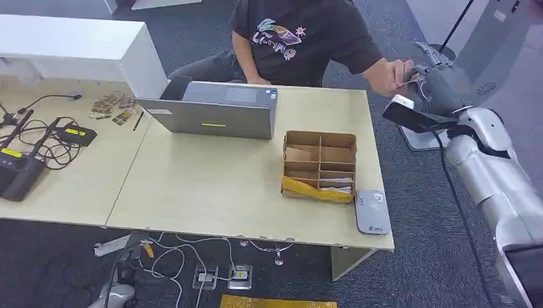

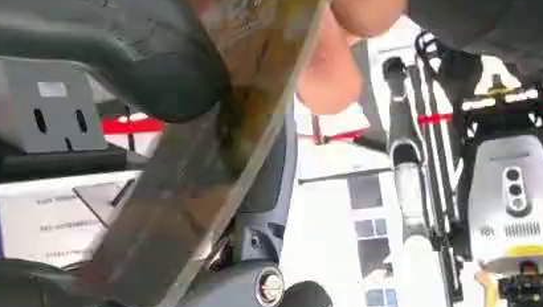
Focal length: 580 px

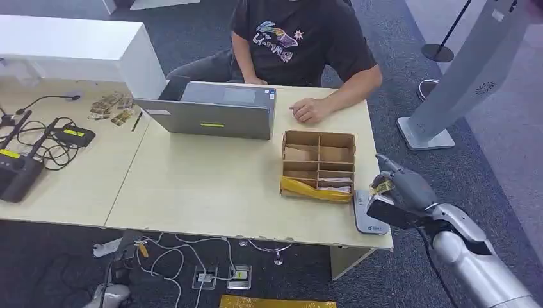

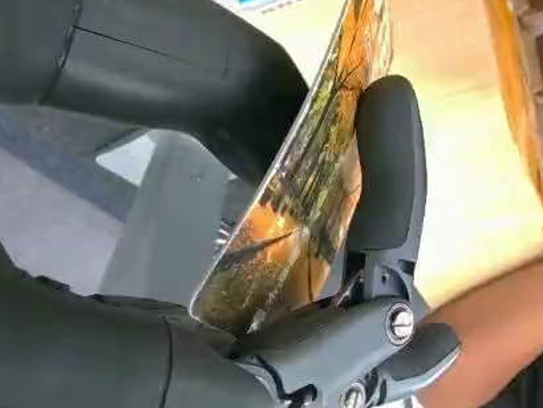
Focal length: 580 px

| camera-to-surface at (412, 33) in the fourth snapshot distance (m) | 0.27 |
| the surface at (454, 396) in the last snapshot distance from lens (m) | 0.59 |
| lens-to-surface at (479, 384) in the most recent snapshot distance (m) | 0.57 |
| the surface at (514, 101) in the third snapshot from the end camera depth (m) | 1.66 |
